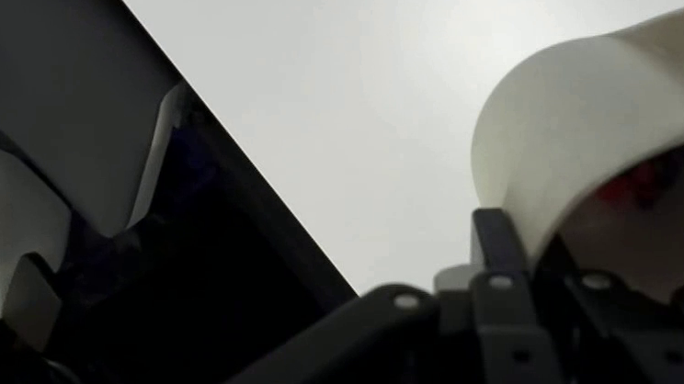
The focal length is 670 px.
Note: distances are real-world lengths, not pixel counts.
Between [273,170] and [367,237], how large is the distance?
0.313 ft

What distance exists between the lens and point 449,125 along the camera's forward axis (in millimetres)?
417

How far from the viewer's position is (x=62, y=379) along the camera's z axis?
5.024 feet

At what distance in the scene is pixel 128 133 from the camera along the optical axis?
1.179 metres

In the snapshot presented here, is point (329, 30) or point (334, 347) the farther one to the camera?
point (329, 30)

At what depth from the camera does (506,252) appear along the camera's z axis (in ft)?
0.465

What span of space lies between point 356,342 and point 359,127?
362mm

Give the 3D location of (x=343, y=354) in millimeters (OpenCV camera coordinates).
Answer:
(0, 25, 107)

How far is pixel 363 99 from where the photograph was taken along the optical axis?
45.0 cm

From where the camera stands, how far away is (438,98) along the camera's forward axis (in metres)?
0.412

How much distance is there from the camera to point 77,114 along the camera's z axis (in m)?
1.251

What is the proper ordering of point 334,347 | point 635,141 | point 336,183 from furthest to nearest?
point 336,183 → point 635,141 → point 334,347

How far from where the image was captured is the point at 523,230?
15.1cm

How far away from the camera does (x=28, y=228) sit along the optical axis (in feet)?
4.596

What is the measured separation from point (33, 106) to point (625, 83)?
135.1 cm

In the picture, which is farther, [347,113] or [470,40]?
[347,113]

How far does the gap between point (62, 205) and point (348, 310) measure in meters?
1.508

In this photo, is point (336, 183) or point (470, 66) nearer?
point (470, 66)

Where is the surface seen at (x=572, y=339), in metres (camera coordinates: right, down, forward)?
(0.045, 0.029, 0.131)

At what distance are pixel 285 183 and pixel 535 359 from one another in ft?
1.494

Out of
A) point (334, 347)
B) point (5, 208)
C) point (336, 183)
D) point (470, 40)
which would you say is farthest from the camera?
point (5, 208)

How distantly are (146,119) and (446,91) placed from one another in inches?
32.44

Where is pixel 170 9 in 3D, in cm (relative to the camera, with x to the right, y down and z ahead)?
(-13.0, -14.0, 52.3)
